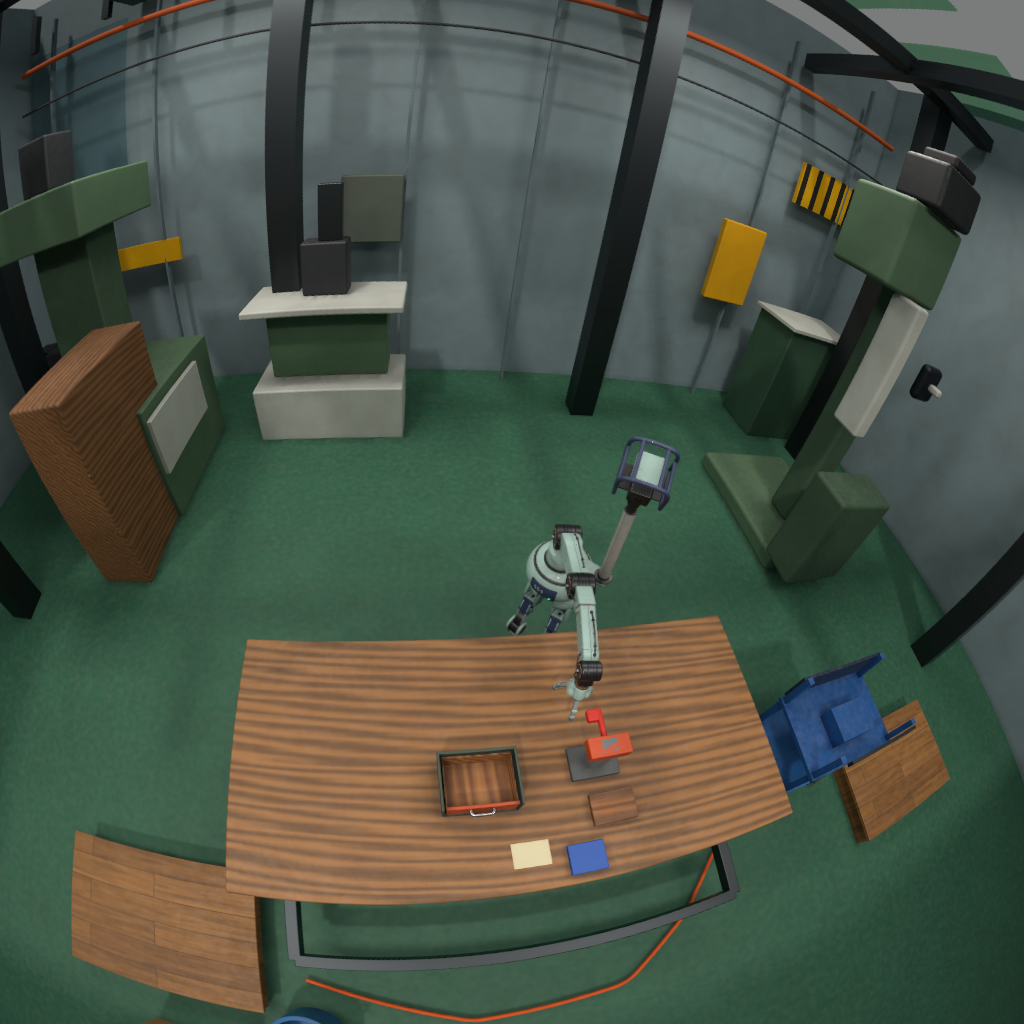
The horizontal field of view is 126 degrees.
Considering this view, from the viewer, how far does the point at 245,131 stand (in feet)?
9.55

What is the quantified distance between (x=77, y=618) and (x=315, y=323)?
10.294ft

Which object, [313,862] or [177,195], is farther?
[177,195]

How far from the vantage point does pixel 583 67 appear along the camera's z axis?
299.3cm

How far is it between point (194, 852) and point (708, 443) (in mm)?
5860

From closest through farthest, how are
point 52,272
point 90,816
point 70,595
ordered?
point 90,816, point 52,272, point 70,595

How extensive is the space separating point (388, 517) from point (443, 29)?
4.56m

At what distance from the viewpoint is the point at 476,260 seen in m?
4.44

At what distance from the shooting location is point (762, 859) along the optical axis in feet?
6.50

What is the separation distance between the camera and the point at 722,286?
4631mm

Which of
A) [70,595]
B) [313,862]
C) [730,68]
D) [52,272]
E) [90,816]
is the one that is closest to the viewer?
[313,862]

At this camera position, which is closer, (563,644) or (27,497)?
(563,644)

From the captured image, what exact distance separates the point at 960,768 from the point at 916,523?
289.6 cm

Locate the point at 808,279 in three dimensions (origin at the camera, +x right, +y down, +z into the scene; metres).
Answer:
(4.007, -3.142, 4.870)

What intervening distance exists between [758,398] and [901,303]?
2.93 m

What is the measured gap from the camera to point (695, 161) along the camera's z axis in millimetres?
3769

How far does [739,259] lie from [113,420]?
610.3 cm

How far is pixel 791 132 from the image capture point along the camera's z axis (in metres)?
3.41

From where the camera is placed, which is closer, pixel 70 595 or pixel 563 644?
pixel 563 644

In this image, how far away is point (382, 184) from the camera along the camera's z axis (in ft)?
11.38

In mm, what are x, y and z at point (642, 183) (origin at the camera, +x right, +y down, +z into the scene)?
(1126, -2833, 3222)

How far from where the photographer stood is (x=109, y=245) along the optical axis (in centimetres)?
214.5

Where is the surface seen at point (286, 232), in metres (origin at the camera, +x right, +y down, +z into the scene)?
(-1.886, -2.338, 3.099)
